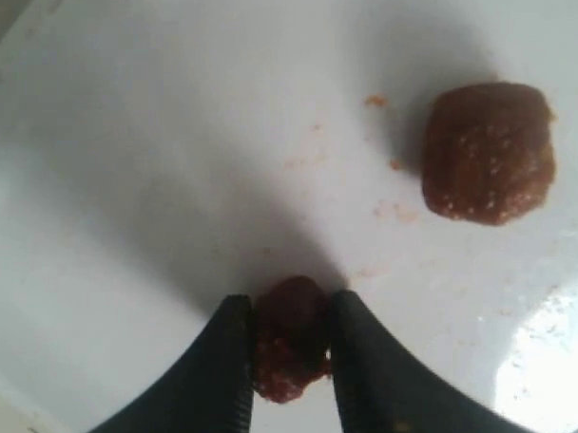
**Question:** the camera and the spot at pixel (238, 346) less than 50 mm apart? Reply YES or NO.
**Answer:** NO

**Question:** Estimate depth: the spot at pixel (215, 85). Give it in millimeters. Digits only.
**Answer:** 103

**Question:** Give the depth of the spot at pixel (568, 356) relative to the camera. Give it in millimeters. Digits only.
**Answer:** 130

